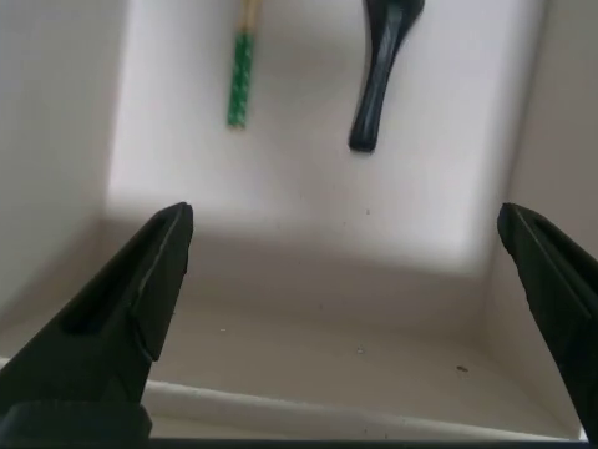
The z-distance from the camera to pixel (251, 218) is 32.2 cm.
By my estimate, pixel (19, 308) is 22.8 cm from the camera.
Comparing pixel (415, 112) and pixel (25, 278), the more distant object is pixel (415, 112).
